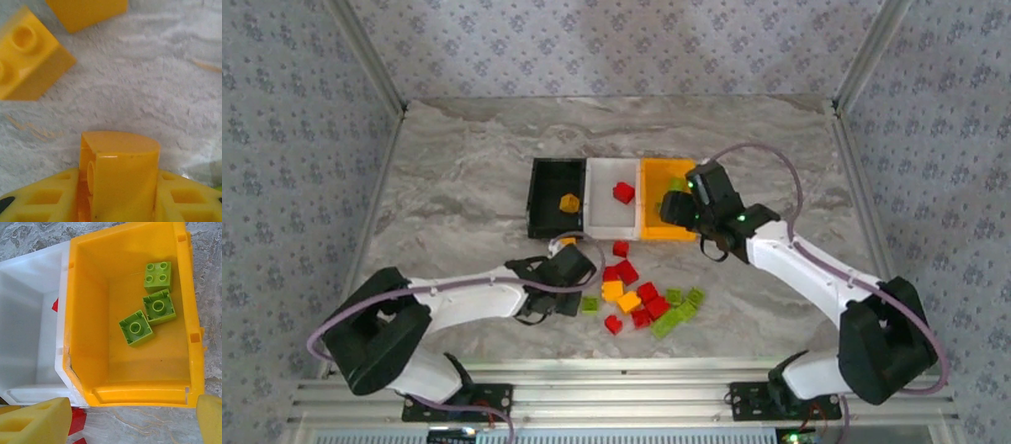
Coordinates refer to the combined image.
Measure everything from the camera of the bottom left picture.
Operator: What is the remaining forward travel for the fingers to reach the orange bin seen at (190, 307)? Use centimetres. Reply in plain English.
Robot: Along the gripper's pointing direction, the orange bin seen at (190, 307) lies ahead of the fingertips by 7.0 cm.
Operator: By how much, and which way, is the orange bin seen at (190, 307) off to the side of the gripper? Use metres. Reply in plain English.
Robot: The side-to-side move that centers the gripper on the orange bin seen at (190, 307) is 0.045 m to the right.
